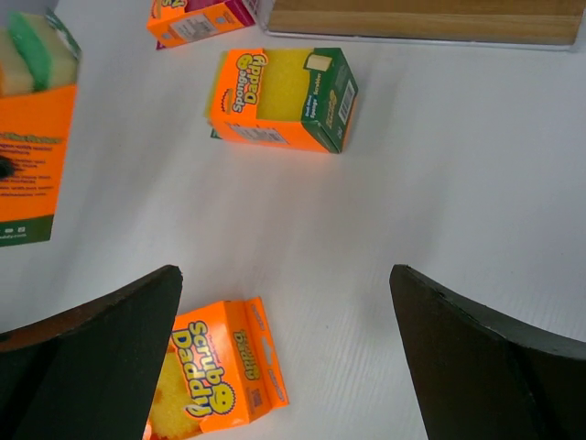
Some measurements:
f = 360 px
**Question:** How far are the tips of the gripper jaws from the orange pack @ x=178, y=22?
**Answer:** around 15.7 in

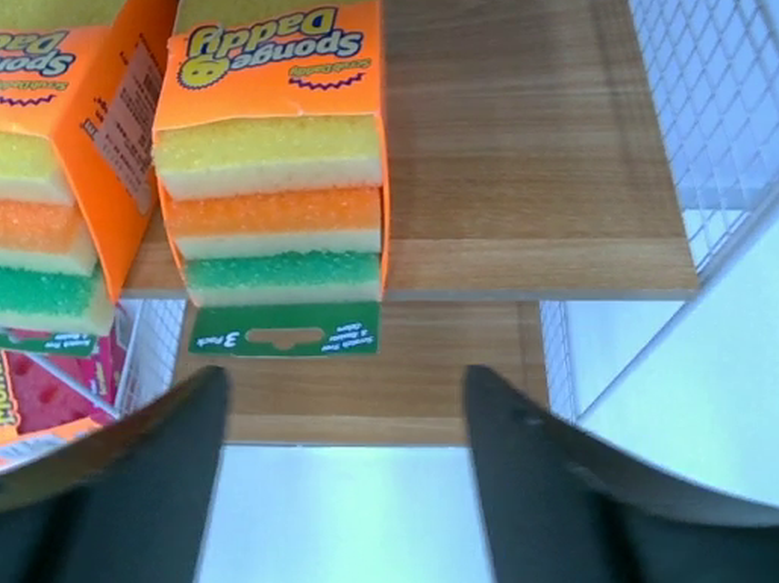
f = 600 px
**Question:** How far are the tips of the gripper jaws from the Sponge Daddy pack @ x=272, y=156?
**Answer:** around 2.8 in

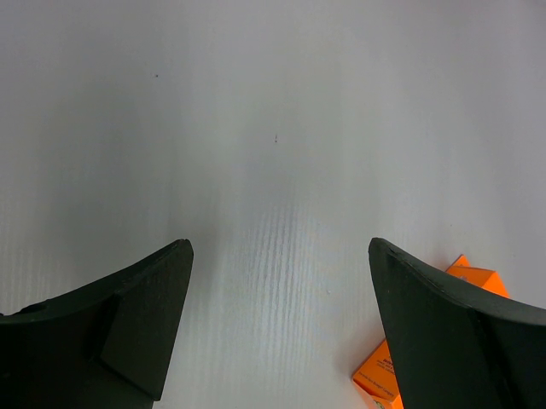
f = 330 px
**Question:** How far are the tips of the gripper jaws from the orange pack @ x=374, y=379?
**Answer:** around 5.8 in

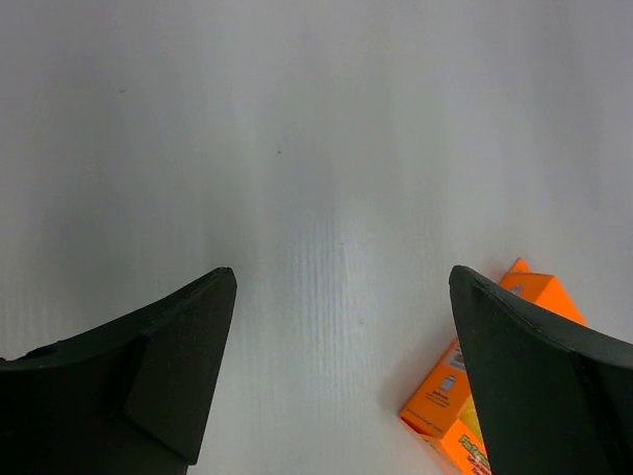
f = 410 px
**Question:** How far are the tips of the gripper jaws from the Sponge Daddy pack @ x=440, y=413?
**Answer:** around 5.5 in

